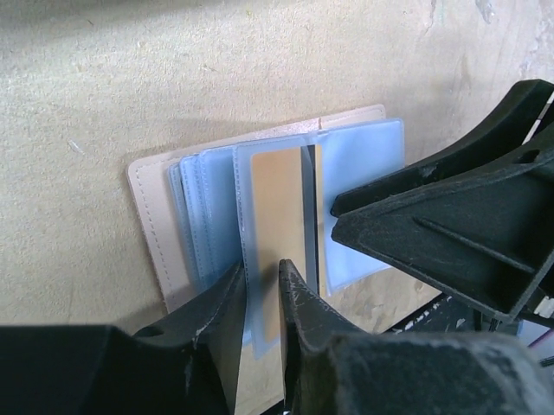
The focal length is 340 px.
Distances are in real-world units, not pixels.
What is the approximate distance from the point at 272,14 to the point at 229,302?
0.134 metres

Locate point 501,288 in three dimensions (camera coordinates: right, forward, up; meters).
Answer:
(0.094, 0.142, -0.033)

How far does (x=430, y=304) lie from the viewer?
0.294 m

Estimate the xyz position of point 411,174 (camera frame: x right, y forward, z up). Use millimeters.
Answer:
(69, 177, 19)

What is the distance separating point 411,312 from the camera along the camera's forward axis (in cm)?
27.7

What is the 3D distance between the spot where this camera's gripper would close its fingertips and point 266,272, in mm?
9

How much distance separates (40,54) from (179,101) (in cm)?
4.7

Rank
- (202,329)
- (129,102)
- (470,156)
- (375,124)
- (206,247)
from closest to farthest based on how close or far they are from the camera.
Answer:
(202,329) < (129,102) < (206,247) < (470,156) < (375,124)

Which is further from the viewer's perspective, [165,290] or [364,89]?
[364,89]

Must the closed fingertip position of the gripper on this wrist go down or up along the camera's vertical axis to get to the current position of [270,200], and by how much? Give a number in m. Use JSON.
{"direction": "up", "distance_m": 0.029}

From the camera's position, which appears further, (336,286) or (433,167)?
(336,286)

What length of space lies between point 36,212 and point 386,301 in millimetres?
224

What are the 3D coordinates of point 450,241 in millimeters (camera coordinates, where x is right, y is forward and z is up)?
(74, 146, -14)

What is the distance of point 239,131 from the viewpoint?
15.6 centimetres

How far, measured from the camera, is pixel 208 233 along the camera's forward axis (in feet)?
0.486

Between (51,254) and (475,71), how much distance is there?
1.082ft

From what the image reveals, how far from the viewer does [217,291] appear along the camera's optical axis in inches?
4.02

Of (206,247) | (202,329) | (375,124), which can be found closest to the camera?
(202,329)

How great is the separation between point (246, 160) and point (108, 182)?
0.052 metres

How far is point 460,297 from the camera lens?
14.4 cm

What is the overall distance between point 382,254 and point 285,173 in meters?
0.057

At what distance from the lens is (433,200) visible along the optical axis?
0.470ft

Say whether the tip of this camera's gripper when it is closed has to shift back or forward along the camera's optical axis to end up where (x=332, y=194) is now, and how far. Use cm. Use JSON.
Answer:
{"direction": "forward", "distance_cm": 3.8}

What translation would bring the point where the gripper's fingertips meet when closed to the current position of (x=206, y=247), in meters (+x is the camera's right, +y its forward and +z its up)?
(-0.025, 0.002, 0.008)

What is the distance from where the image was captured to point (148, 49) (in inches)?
5.00

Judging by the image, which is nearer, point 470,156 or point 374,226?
point 374,226

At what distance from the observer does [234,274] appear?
0.400 ft
